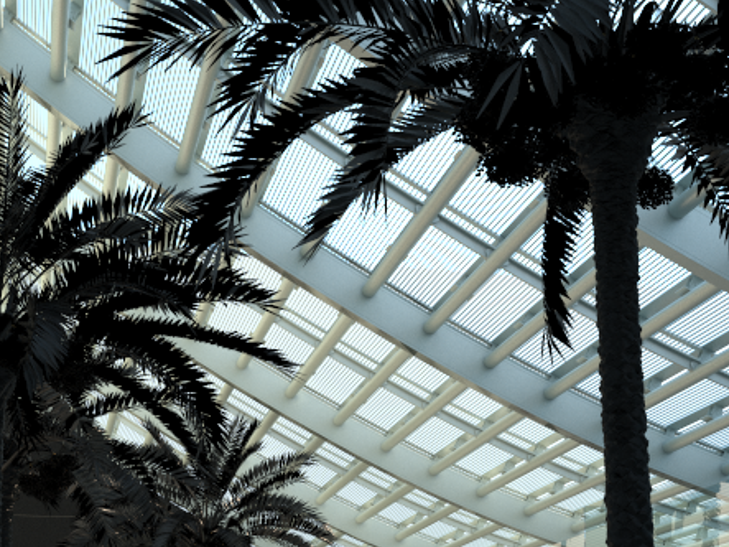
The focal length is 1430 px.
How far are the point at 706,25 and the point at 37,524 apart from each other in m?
30.9

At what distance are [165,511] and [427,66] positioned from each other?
63.2 feet

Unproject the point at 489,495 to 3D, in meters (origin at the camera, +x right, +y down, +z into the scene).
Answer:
(2.23, 3.96, 25.63)

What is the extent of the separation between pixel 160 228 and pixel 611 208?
5441mm

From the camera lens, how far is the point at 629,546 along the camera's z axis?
7.12m

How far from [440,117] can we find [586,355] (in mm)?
10371

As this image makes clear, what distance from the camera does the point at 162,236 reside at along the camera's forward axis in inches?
481

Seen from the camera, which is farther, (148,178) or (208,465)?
(148,178)

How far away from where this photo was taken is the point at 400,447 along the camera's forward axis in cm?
2553

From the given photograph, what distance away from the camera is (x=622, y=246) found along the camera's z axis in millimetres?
7647

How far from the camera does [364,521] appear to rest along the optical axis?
3086 centimetres

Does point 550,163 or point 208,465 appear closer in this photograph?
point 550,163

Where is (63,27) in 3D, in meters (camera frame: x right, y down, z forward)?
(-3.52, -2.85, 18.27)

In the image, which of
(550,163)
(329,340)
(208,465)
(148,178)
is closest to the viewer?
(550,163)

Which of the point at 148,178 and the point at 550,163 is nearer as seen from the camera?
the point at 550,163

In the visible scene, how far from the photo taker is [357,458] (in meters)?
25.5

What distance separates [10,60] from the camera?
19611mm

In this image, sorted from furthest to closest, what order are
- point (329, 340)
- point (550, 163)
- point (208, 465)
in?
1. point (329, 340)
2. point (208, 465)
3. point (550, 163)

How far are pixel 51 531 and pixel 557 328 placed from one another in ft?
93.7

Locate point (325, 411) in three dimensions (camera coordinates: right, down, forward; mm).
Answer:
(-699, 2411, 25423)

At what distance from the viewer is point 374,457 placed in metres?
25.4

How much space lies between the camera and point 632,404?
7372 millimetres

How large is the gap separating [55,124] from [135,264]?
29.6 ft
